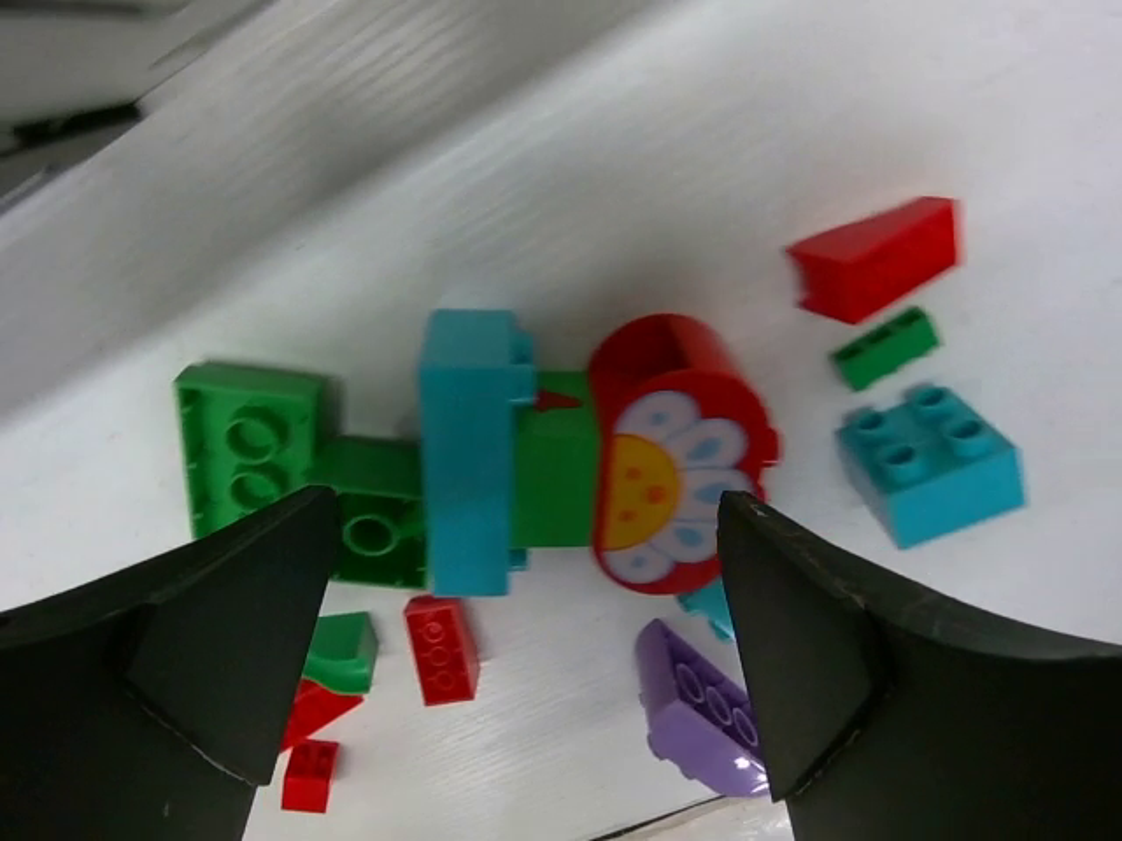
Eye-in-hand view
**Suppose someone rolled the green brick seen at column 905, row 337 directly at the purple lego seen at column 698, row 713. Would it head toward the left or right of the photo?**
left

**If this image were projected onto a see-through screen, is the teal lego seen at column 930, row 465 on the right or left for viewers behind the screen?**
left

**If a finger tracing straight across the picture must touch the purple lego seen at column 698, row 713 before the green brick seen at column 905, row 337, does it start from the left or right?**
left

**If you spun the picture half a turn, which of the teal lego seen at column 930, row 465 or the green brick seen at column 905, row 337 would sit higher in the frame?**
the teal lego

